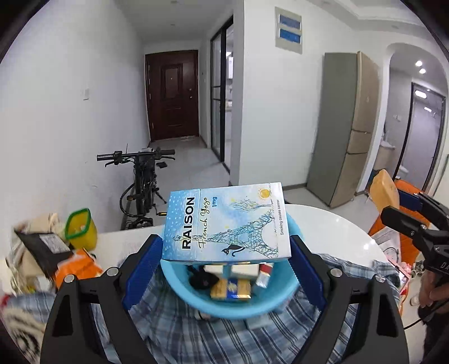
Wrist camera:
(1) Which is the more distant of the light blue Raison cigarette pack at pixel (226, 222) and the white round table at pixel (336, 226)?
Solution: The white round table.
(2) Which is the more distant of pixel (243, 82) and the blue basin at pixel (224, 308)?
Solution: Pixel (243, 82).
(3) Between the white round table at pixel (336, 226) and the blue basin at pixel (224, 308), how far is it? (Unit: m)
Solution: 0.527 m.
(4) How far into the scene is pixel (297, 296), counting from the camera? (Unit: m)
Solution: 0.329 m.
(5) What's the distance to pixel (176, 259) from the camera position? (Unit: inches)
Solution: 4.1 in.
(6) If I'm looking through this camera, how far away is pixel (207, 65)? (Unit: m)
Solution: 2.598 m.
